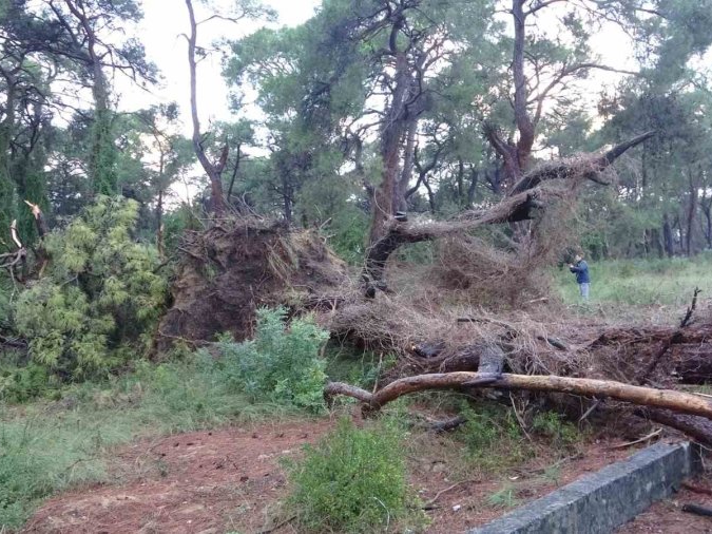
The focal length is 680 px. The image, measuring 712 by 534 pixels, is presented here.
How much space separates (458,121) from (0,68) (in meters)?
15.7

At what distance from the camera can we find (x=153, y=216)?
3767 cm

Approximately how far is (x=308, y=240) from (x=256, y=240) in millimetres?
1076

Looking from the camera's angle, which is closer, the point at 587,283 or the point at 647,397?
the point at 647,397

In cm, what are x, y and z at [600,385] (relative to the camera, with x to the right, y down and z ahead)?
(176, 85, 487)

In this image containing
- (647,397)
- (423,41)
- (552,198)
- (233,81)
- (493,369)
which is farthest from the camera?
(233,81)

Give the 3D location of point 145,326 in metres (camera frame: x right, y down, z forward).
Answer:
(-3.10, 0.87, 9.90)

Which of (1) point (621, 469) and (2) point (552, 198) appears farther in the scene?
(2) point (552, 198)

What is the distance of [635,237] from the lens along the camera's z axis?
33.2m

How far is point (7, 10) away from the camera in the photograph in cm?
2032

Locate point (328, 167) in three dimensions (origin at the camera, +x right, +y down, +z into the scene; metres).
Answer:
(-0.82, -2.96, 20.09)

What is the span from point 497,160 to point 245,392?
26.5 m

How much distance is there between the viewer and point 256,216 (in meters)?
10.3

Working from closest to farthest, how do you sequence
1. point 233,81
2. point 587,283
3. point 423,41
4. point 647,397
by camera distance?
1. point 647,397
2. point 587,283
3. point 423,41
4. point 233,81

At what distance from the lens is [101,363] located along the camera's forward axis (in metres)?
9.07

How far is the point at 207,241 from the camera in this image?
33.9 feet

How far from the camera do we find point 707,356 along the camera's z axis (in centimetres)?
562

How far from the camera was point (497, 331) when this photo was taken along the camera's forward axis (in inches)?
257

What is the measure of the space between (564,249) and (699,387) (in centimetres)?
376

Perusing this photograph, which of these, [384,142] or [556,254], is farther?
[384,142]

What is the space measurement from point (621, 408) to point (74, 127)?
2830 centimetres

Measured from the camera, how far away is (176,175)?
3422 centimetres

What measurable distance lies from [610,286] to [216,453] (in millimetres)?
11218
